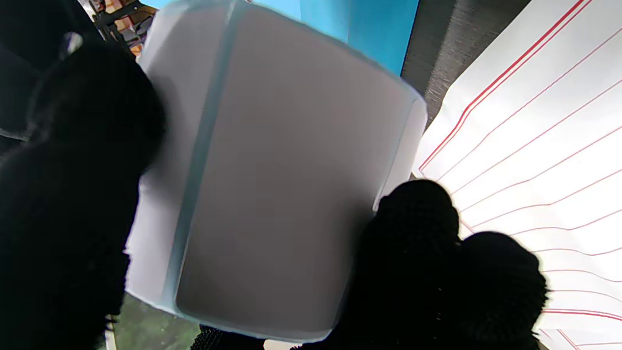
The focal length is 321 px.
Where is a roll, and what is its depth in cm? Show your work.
Position in the image: (275, 169)
Endpoints: (202, 323), (306, 25)
Apparent size = sqrt((306 - 202)**2 + (323 - 25)**2) = 316 px
True size ~ 8.3 cm
Depth = focal length * true size / apparent size = 321 * 8.3 / 316 = 8.4 cm
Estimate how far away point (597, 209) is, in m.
0.157
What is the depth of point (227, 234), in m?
0.085
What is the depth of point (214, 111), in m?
0.079
